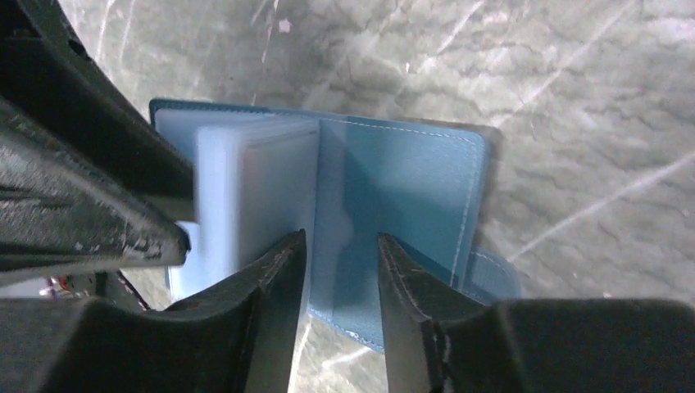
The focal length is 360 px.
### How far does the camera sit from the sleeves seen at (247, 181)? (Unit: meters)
About 0.119 m.

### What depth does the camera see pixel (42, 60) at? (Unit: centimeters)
Pixel (42, 60) sits about 12.3 cm away.

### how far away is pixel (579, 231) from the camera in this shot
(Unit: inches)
Approximately 4.5 in.

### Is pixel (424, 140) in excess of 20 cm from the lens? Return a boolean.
False

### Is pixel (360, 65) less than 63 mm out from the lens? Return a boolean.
False

